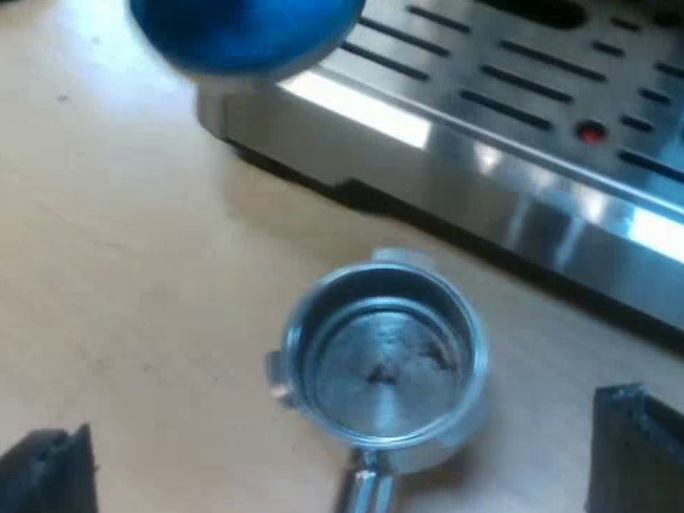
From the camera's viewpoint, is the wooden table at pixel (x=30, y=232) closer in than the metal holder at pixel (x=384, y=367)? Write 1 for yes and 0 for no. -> 0
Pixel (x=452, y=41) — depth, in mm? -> Pixel (x=452, y=41) sits about 338 mm away.
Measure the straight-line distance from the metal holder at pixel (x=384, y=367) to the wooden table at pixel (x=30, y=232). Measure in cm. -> My estimate is 18.3 cm.
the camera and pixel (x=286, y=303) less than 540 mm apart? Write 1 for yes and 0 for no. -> 1
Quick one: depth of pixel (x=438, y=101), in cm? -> 31.9 cm, roughly.
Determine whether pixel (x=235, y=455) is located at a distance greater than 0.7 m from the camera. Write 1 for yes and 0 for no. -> 0
